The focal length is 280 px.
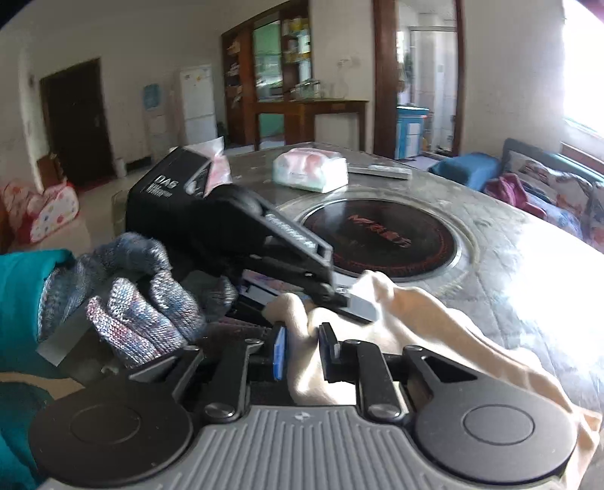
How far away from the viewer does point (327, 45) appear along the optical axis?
6.754 feet

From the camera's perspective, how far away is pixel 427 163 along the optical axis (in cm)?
299.7

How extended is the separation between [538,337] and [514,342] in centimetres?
3.6

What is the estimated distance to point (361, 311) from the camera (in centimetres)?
20.9

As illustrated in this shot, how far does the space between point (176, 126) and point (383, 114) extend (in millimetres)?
2723

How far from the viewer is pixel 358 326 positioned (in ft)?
0.689

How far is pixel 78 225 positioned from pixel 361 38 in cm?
295.1

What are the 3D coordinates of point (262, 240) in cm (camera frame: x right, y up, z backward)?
(-2.4, 1.2, -16.7)

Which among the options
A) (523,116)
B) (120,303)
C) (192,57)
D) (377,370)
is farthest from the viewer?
(192,57)

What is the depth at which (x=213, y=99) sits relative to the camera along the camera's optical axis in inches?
131.58

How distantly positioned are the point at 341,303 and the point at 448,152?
411.2cm

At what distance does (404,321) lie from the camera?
0.222 meters

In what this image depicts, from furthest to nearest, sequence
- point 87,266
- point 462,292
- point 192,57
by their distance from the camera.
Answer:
point 192,57 → point 462,292 → point 87,266

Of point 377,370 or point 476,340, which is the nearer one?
point 377,370

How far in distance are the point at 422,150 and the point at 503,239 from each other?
12.026 feet

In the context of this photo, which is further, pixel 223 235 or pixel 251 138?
pixel 251 138

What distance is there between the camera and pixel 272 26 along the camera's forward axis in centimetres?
278.5

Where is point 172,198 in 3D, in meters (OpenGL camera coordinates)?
(-0.085, 0.040, -0.165)

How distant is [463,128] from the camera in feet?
5.274

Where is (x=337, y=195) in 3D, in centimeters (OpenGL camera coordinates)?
(6.2, 11.8, -50.1)

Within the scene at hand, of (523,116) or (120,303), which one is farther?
(523,116)

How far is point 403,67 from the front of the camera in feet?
8.937

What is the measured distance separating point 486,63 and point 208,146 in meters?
1.930
